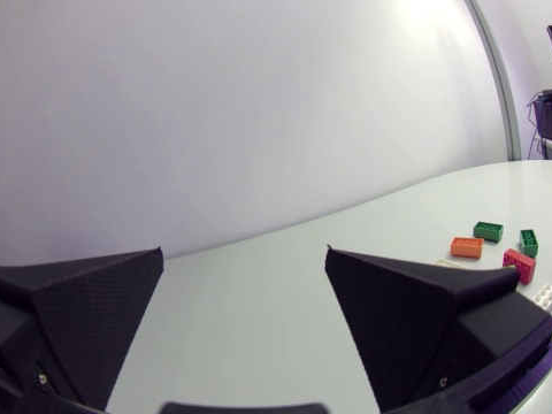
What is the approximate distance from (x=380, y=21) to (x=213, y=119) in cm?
73.4

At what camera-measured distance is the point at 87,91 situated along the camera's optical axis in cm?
60.7

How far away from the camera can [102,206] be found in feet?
2.283

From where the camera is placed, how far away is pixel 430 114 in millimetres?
851

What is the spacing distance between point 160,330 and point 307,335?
0.256 metres

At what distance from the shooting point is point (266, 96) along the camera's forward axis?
72.9 cm

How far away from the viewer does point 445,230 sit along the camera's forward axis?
0.479 metres

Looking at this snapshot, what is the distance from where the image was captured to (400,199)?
0.757 metres

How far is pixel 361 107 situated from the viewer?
2.601 feet

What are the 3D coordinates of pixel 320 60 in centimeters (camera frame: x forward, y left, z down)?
(73.6, -15.5, -46.2)

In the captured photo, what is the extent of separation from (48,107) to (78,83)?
146 mm

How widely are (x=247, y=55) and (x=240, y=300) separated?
2.199 ft

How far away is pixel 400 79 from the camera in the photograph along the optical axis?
2.630 feet

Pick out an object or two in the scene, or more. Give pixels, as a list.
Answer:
- white brick (546, 296)
- orange brick (466, 246)
- red brick (519, 265)

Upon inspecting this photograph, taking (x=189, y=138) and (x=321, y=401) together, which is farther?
(x=189, y=138)

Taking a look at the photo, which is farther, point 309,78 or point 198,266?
point 309,78

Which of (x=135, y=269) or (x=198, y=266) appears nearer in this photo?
(x=135, y=269)

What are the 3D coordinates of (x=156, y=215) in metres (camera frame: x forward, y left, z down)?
(0.738, 0.360, 0.030)
